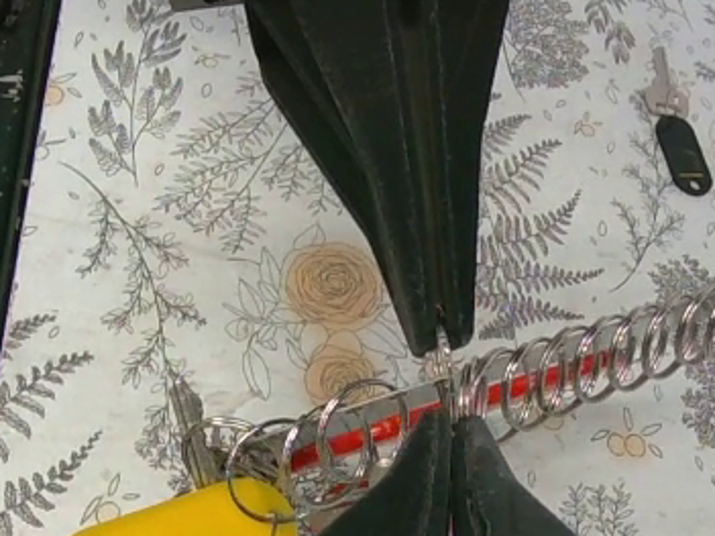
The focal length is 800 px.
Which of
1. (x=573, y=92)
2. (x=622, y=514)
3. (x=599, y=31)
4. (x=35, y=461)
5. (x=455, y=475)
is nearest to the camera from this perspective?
(x=455, y=475)

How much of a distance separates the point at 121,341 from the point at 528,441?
152mm

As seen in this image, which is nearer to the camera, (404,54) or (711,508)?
(404,54)

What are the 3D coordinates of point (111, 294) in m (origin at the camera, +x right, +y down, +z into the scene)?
(-0.087, 0.010, 0.298)

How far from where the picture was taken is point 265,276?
12.30 inches

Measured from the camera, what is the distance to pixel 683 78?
42.1 cm

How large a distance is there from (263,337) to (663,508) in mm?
164

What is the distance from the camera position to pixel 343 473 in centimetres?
16.9

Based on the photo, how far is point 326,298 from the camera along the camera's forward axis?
1.023 ft

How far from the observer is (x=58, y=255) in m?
0.303

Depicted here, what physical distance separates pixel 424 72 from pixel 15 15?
10.89 inches

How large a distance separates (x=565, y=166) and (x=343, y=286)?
0.129 m

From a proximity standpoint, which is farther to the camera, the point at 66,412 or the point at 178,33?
the point at 178,33

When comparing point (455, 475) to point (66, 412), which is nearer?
point (455, 475)

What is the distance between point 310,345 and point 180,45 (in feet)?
0.503

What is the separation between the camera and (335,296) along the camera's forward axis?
31.3 centimetres

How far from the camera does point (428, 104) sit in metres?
0.140

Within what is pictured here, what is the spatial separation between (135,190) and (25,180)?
0.039 metres

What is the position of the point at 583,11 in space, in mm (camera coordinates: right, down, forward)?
(123, -139, 434)

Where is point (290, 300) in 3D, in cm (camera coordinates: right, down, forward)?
(-2.5, 1.3, 30.9)

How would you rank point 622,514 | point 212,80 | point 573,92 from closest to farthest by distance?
point 622,514 → point 212,80 → point 573,92

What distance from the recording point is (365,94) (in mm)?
137

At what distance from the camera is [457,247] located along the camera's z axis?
0.151 m
